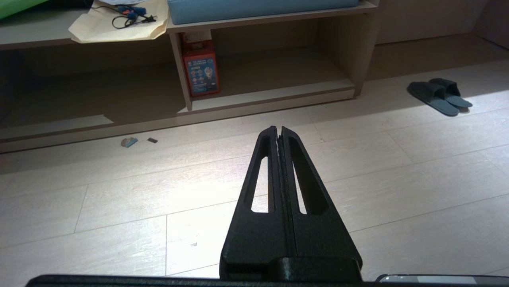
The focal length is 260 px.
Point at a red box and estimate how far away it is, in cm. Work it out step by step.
Position in the image: (199, 59)
Opposite edges: (197, 50), (206, 94)
Span in pixels = √((206 − 197)² + (94 − 50)²) = 45 px
Physical span ≈ 19.2 cm
Depth = focal length × physical span / span in pixels = 260 × 19.2 / 45 = 110.9 cm
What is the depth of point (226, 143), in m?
1.077
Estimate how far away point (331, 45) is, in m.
1.389
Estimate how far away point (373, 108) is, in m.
1.234
